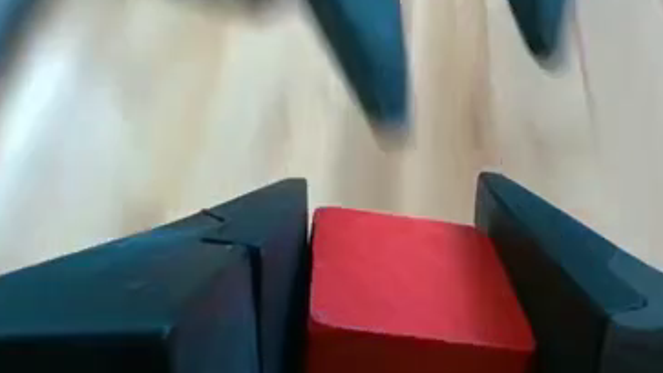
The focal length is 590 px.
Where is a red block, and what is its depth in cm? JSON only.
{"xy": [331, 300], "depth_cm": 7.8}
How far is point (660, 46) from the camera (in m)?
0.284
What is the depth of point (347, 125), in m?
0.329
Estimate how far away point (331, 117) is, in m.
0.337
